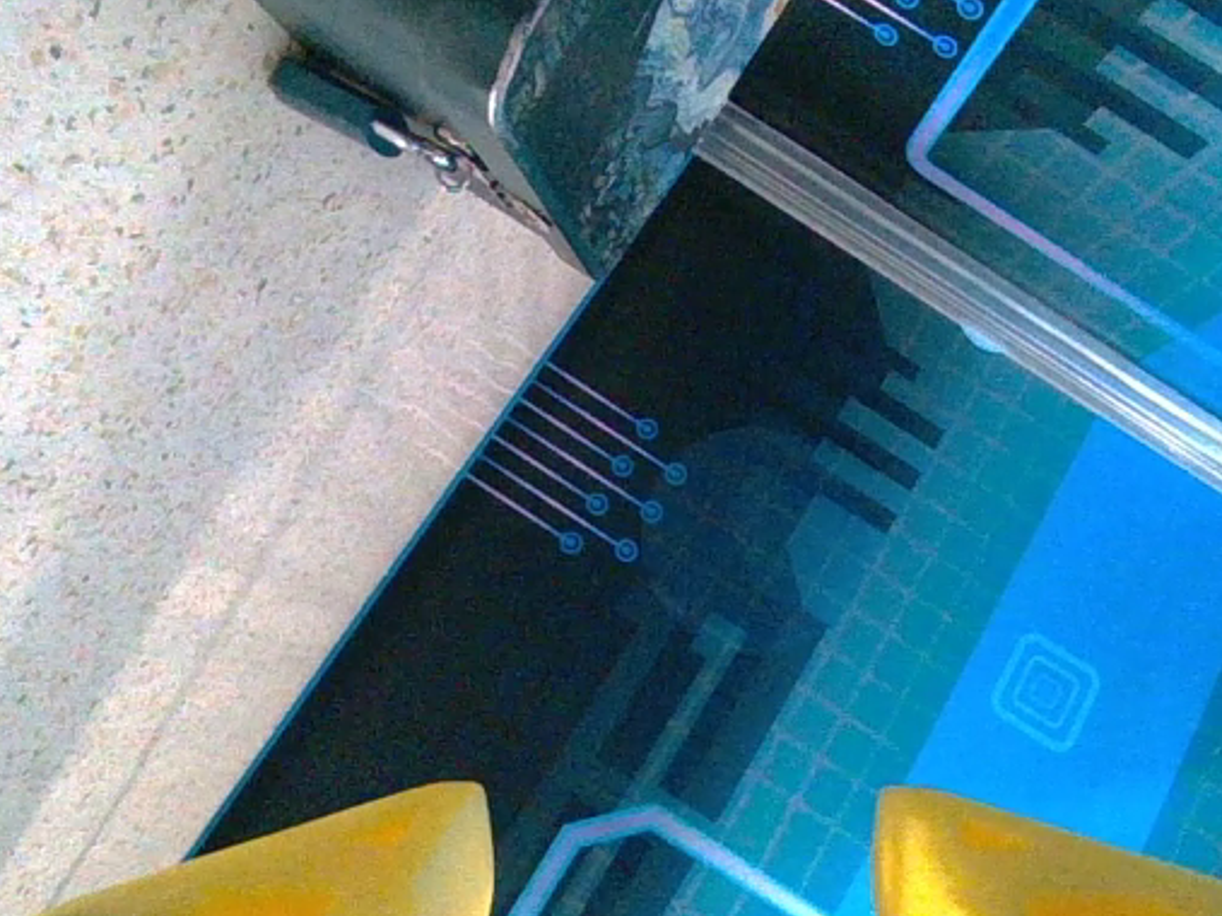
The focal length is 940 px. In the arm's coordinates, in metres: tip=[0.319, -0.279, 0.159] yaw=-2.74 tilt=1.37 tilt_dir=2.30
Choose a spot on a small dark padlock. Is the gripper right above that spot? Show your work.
Small dark padlock: at (336, 95)
Spot straight below the gripper: left of the image
Gap right in the image ≈ 0.053 m
Gap up in the image ≈ -0.130 m
Image right, in the arm's axes = (cos(yaw), sin(yaw)) = (cos(-2.74), sin(-2.74)) = (-0.920, -0.391)
Image up, in the arm's axes = (-sin(yaw), cos(yaw)) = (0.391, -0.920)
Move = gap right · image right + gap up · image up = 0.053 · (-0.920, -0.391) + (-0.130) · (0.391, -0.920) = (-0.100, 0.099) m
Target = tip + move = (0.319, -0.279) + (-0.100, 0.099) = (0.219, -0.180) m
Distance to move = √((-0.100)² + 0.099²) = 0.141 m
Lined up (within 0.02 m)? 0.141 ≥ 0.02, so no
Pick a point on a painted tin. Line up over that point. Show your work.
Painted tin: at (632, 32)
Spot straight below the gripper: left of the image
Gap right in the image ≈ 0.092 m
Gap up in the image ≈ -0.100 m
Image right, in the arm's axes = (cos(yaw), sin(yaw)) = (cos(-2.74), sin(-2.74)) = (-0.920, -0.391)
Image up, in the arm's axes = (-sin(yaw), cos(yaw)) = (0.391, -0.920)
Move = gap right · image right + gap up · image up = 0.092 · (-0.920, -0.391) + (-0.100) · (0.391, -0.920) = (-0.124, 0.056) m
Target = tip + move = (0.319, -0.279) + (-0.124, 0.056) = (0.195, -0.223) m
Distance to move = √((-0.124)² + 0.056²) = 0.136 m
Lined up before the move (within 0.02 m)? 0.136 ≥ 0.02, so no
